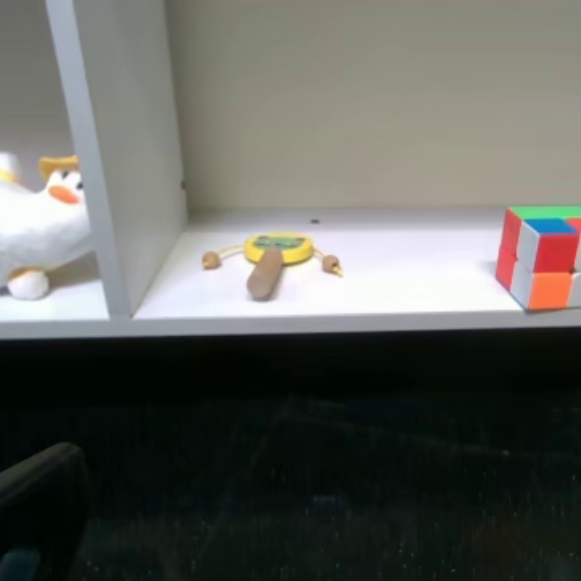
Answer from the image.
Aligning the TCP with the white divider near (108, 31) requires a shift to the left.
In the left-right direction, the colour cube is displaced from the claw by 0.108 m to the right.
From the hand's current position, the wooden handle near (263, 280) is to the left.
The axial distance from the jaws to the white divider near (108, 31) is 0.244 m.
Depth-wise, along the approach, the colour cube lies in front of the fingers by 0.203 m.
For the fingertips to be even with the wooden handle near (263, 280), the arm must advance 0.214 m.
